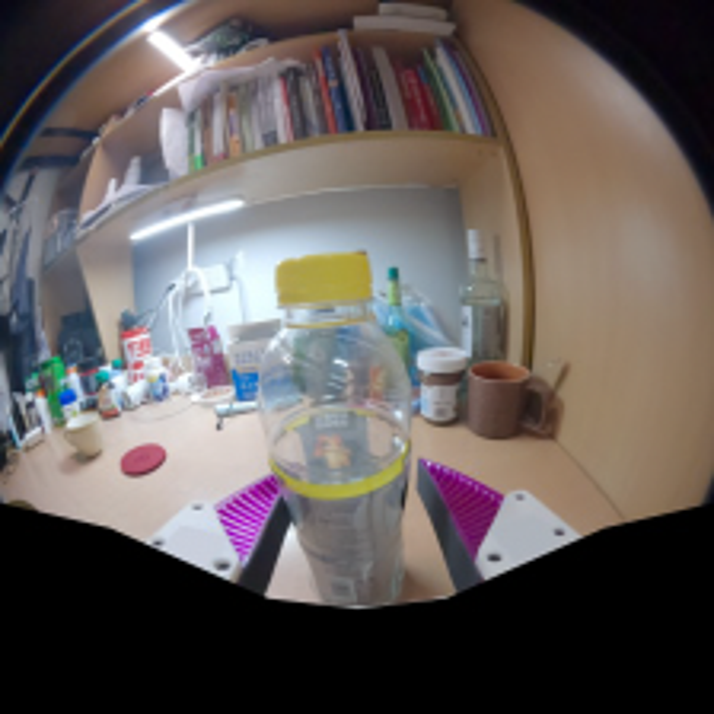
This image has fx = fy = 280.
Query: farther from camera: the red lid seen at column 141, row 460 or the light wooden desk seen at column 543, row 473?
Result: The red lid, by depth.
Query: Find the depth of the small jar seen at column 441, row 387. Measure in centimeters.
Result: About 41.4 cm.
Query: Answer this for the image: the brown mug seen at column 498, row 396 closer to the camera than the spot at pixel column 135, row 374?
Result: yes
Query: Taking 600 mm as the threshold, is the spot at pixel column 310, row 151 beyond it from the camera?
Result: no
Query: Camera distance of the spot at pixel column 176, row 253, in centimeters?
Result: That's 74.3 cm.
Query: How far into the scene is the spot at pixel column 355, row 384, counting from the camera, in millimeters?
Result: Around 99 mm.
